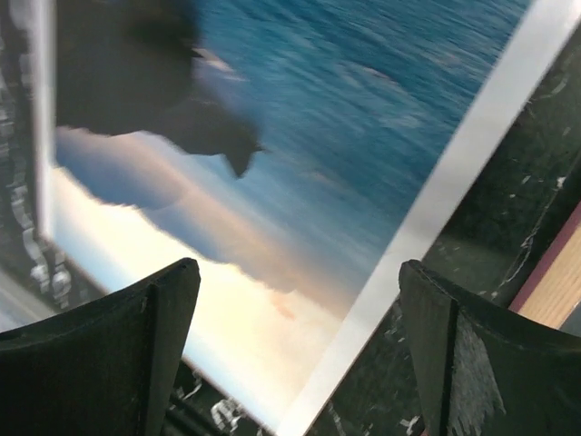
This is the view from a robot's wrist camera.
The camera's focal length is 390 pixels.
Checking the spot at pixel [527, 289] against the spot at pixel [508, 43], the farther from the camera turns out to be the spot at pixel [527, 289].
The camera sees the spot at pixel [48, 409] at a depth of 3 inches.
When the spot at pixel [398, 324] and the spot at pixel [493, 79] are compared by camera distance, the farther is the spot at pixel [398, 324].
